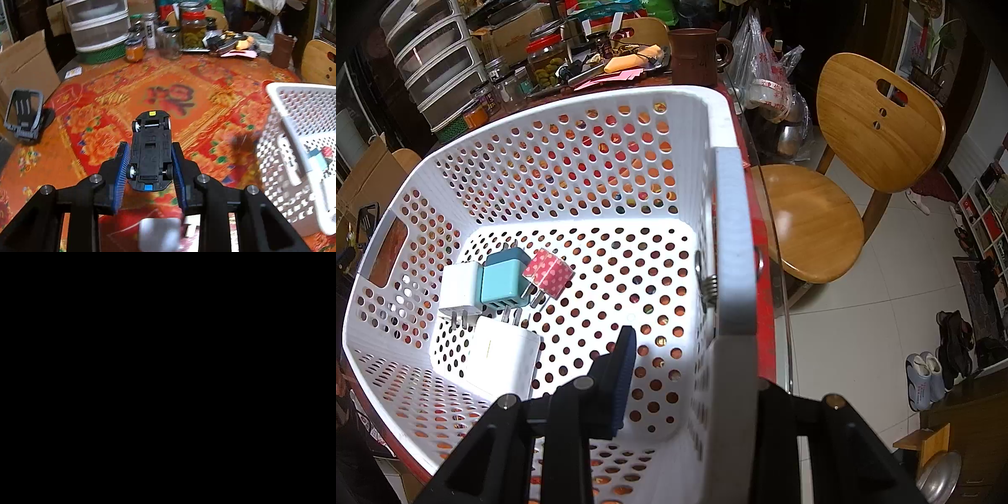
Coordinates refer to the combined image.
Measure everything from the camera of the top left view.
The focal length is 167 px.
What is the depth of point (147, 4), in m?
0.87
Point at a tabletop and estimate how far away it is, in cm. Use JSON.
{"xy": [100, 128], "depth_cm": 34.5}
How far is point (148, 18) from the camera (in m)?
0.57
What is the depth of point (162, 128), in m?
0.12
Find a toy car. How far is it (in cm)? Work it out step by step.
Position in the image: (151, 149)
Edge pixels: (130, 151), (171, 151)
Size in pixels = 171 − 130 = 41 px
Actual size ≈ 2.8 cm
Depth = focal length × actual size / size in pixels = 167 × 2.8 / 41 = 11.4 cm
